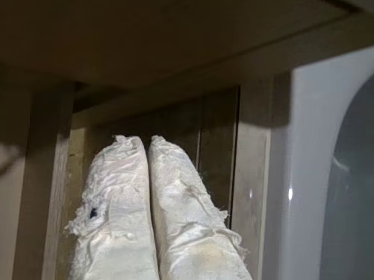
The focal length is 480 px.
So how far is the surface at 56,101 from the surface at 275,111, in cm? Roughly 27.0 cm.
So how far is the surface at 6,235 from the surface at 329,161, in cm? Roughly 43.5 cm.
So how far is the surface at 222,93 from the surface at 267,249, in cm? Roughly 17.0 cm.
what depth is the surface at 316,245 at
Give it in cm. Around 54.3 cm.
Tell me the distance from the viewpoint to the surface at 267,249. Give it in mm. 517 mm or so.
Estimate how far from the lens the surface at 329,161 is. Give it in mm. About 573 mm from the camera.
